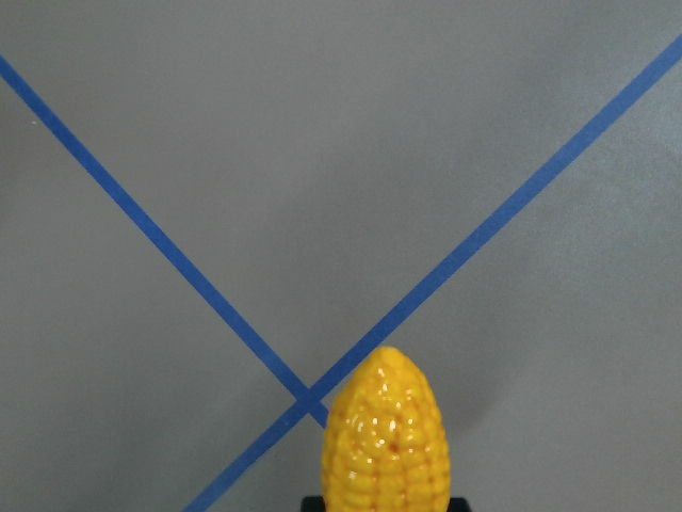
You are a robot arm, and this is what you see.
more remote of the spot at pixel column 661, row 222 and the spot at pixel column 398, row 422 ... the spot at pixel column 661, row 222
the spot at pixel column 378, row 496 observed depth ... 18.2 centimetres
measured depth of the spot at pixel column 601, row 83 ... 28.5 centimetres
